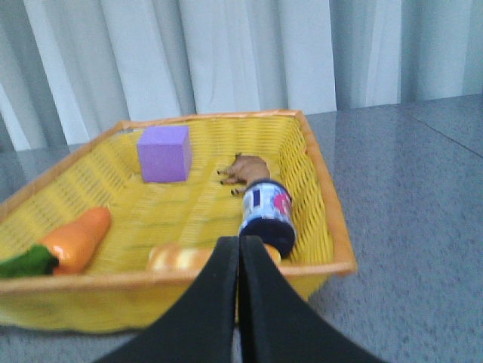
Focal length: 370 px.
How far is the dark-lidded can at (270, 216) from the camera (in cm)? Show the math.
Real size ≈ 4.1 cm
Endpoints: (243, 214), (291, 219)
Size in the image = √((291 − 243)² + (219 − 214)²) = 48 px
Distance from the camera = focal length × real size ÷ size in the image = 370 × 4.1 ÷ 48 = 31.6 cm
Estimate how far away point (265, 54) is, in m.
0.699
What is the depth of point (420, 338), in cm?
24.9
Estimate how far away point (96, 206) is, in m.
0.407
